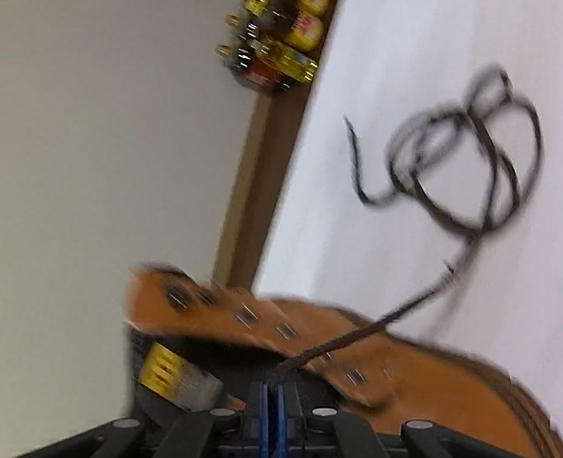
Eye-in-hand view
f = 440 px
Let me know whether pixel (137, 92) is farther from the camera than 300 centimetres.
No.
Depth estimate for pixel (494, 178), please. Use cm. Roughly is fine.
Around 29 centimetres.
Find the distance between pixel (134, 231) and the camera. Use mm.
Around 1617 millimetres.
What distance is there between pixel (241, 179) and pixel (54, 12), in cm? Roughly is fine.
Around 105 centimetres.
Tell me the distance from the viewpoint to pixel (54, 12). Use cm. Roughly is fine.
Around 136 centimetres.
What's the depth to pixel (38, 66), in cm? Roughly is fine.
Around 136 centimetres.
